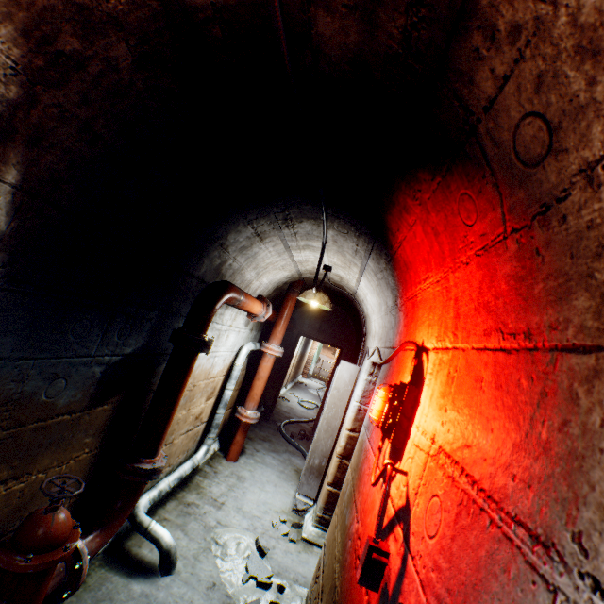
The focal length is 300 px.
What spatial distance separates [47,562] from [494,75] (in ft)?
8.88

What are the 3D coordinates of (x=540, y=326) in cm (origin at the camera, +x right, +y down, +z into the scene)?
(52, 5, 66)

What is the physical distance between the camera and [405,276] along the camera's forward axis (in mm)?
1925

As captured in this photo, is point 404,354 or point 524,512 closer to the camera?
point 524,512

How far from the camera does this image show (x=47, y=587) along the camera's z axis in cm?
167

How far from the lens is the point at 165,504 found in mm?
3135

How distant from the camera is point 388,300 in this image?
2.61 m

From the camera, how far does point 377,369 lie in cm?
364

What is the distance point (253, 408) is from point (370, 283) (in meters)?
2.73

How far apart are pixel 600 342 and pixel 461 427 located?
1.65 ft

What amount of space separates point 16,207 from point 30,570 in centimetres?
176

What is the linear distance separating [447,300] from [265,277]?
2893 mm

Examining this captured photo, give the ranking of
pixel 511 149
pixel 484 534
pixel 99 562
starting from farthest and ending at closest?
1. pixel 99 562
2. pixel 511 149
3. pixel 484 534

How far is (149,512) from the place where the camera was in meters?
2.94

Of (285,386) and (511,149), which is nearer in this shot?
(511,149)

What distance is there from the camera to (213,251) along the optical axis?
2.50 metres

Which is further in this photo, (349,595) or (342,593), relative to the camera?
(342,593)

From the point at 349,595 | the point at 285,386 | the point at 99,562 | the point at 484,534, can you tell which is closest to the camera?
the point at 484,534

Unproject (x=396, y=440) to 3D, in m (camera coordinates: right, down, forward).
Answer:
(0.43, 0.62, 1.35)

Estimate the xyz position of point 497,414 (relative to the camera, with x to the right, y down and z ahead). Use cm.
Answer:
(48, 27, 74)

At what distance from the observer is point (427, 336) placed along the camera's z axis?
147cm

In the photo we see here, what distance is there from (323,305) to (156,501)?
2683mm

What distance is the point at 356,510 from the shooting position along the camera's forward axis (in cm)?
178
